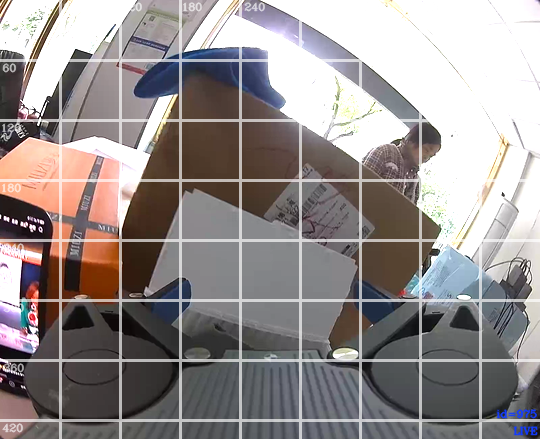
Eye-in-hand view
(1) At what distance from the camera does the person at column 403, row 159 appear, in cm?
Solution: 107.5 centimetres.
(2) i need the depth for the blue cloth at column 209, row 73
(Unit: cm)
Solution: 20.8 centimetres.
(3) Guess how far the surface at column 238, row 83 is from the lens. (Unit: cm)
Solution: 22.2 centimetres.
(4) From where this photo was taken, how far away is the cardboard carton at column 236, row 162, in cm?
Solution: 25.0 centimetres.
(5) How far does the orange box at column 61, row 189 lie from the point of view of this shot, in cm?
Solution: 22.2 centimetres.
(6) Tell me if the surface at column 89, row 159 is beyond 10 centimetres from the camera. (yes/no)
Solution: Yes.
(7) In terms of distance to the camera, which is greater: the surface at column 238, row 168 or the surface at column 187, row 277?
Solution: The surface at column 238, row 168.
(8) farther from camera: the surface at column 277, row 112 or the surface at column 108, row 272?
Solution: The surface at column 277, row 112.
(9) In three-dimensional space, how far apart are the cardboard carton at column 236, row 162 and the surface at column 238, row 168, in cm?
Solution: 0.6 centimetres.
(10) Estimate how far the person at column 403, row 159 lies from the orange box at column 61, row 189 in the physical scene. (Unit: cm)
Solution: 126.1 centimetres.
